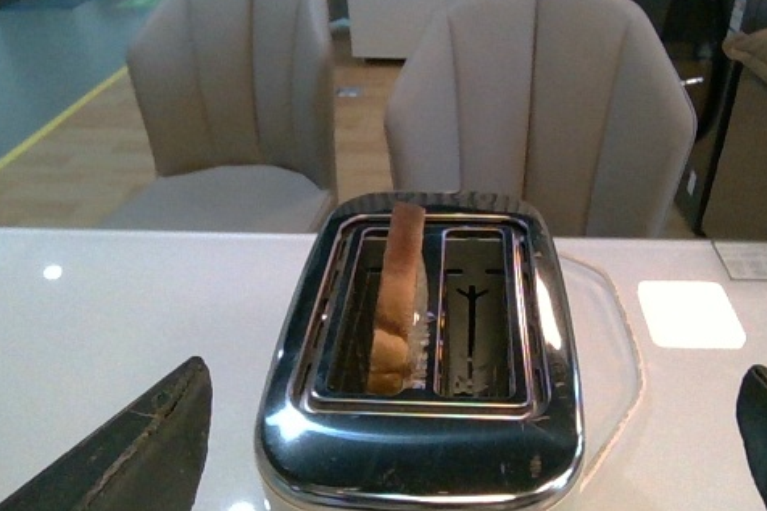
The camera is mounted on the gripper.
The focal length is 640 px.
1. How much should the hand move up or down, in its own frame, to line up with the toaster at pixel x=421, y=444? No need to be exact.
Go 15 centimetres down.
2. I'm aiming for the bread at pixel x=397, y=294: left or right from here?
Left, as far as I can tell.
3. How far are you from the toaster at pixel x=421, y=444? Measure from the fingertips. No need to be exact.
Around 19 centimetres to the toaster at pixel x=421, y=444.
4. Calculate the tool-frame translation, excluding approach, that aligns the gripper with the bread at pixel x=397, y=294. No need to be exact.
Move the gripper 2 centimetres left and 12 centimetres down.
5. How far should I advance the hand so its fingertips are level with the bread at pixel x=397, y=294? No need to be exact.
Approx. 19 centimetres.
